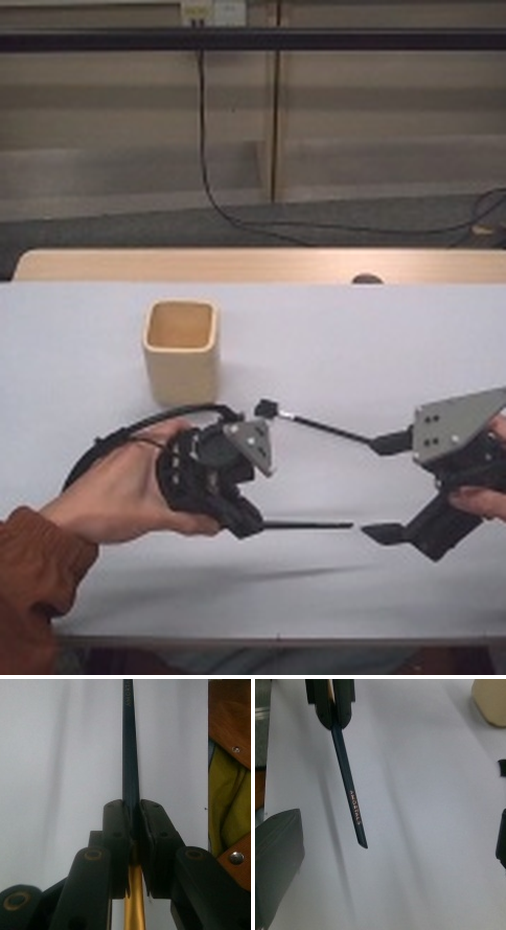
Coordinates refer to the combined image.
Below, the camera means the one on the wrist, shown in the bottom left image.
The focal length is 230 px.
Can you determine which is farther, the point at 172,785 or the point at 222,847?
the point at 222,847

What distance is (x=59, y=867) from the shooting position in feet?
0.55

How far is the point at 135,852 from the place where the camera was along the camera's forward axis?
91mm

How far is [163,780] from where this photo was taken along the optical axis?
196mm

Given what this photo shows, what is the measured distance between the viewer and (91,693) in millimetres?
197

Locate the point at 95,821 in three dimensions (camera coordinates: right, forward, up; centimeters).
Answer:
(-2.4, 17.9, -1.4)

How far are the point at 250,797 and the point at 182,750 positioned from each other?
10.9cm

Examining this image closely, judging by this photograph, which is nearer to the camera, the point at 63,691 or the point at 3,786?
the point at 3,786

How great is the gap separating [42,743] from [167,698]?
0.12m

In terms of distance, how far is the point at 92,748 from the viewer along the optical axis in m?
0.19

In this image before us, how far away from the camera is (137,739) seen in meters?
0.20

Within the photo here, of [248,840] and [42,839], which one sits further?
[248,840]

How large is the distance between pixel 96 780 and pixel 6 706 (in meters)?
0.10

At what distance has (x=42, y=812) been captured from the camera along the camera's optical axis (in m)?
0.17

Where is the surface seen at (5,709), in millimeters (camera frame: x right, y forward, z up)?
(-99, 180, 78)

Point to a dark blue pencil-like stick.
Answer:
[128,742]

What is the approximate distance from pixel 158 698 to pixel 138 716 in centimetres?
2.7

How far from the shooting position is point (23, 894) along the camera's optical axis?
2.15 inches
